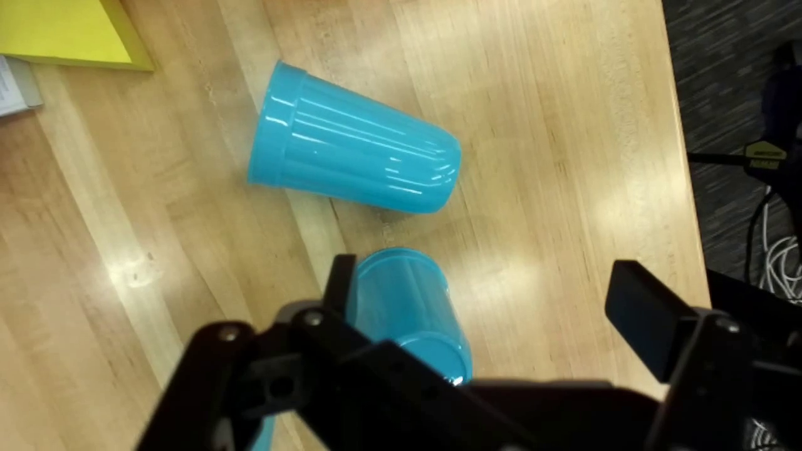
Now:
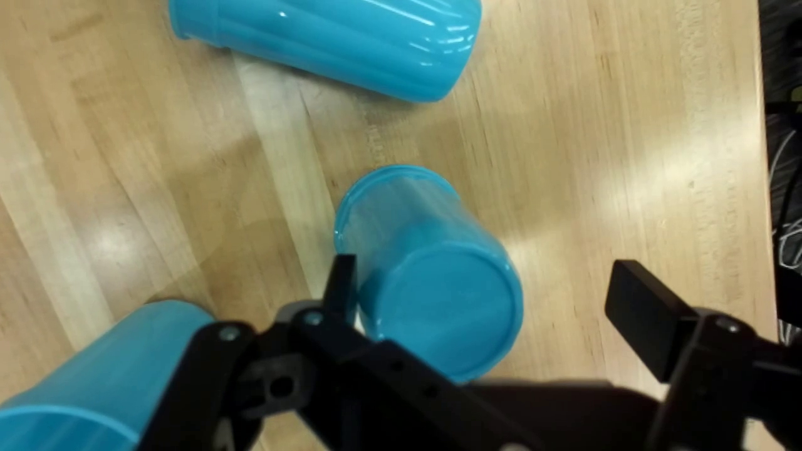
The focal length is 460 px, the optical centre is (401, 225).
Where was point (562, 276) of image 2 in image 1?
[538, 330]
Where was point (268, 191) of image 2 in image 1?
[308, 275]
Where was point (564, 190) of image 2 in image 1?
[535, 263]
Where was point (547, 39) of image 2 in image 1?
[516, 153]
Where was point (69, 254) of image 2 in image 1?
[163, 328]
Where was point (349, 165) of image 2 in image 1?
[368, 253]
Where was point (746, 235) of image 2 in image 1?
[685, 292]
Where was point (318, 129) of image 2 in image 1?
[345, 229]
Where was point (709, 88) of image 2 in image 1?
[646, 181]
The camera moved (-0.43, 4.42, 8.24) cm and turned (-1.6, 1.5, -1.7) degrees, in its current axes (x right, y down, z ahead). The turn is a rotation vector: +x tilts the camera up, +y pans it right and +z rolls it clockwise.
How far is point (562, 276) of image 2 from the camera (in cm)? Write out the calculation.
Same point in image 1: (538, 330)
Lens distortion: small
Corrected for the turn = (538, 330) rotated by (1.6, -1.5, 1.7) degrees = (521, 320)
Parallax in y = 320 − 276 = 44 px
Pixels from centre = 320 − 225 = 95 px
Depth = (focal length × move down − pixels from centre × move ahead) ÷ parallax = (460 × 4.42 − 95 × 8.24) ÷ 44 = (2033.2 − 782.8) ÷ 44 = 1250.4 ÷ 44 = 28.4 cm
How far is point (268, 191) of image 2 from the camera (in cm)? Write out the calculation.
Same point in image 1: (308, 275)
Lens distortion: small
Corrected for the turn = (308, 275) rotated by (1.6, -1.5, 1.7) degrees = (294, 259)
Parallax in y = 259 − 191 = 68 px
Pixels from centre = 259 − 225 = 34 px
Depth = (focal length × move down − pixels from centre × move ahead) ÷ parallax = (460 × 4.42 − 34 × 8.24) ÷ 68 = (2033.2 − 280.16) ÷ 68 = 1753.04 ÷ 68 = 25.8 cm
